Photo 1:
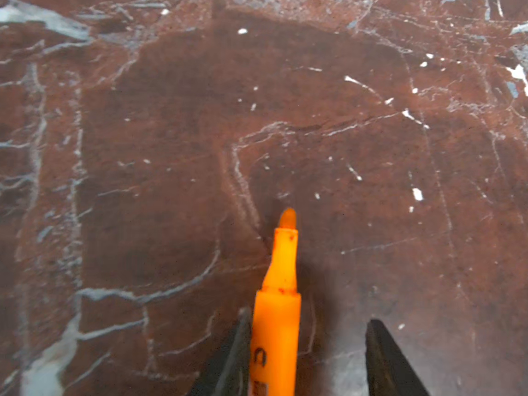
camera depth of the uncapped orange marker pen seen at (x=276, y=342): 88 mm.
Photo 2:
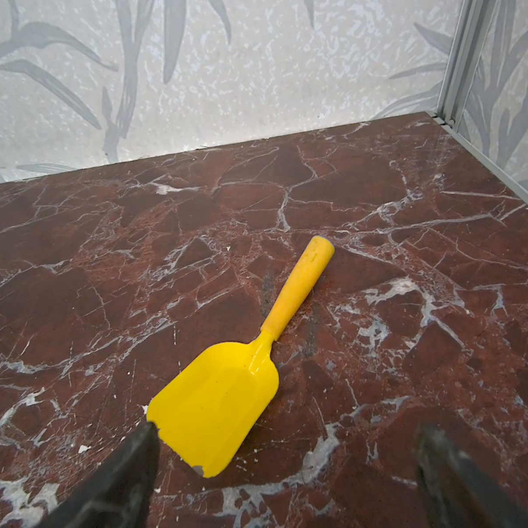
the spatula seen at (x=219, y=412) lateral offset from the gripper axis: Left 43 mm.
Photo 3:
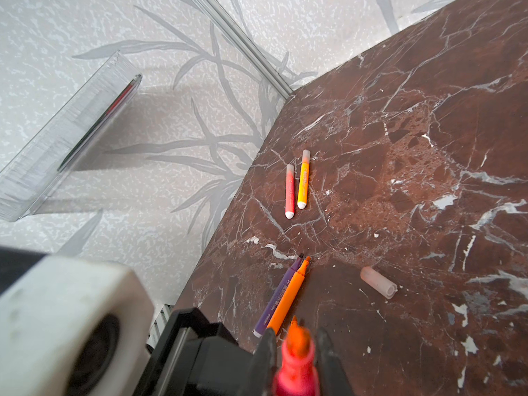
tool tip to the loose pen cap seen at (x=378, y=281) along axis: 120 mm.
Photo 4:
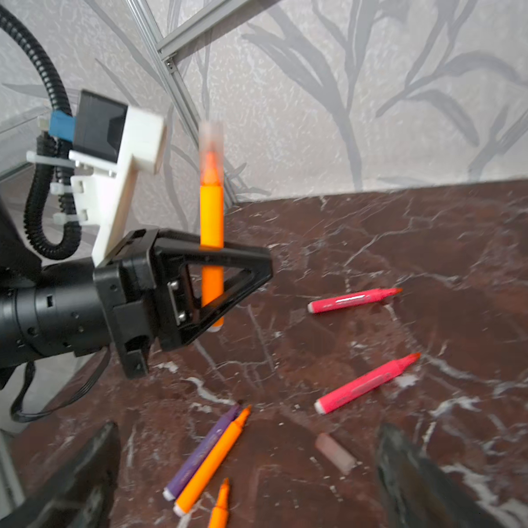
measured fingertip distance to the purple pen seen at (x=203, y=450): 288 mm.
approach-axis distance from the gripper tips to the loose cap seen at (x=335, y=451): 117 mm.
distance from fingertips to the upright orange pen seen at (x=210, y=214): 130 mm.
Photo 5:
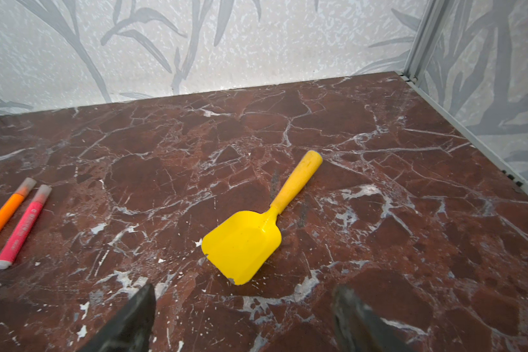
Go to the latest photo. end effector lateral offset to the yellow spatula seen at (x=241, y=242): Right 2 mm.
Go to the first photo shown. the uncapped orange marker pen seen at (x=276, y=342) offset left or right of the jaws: Left 8 mm.
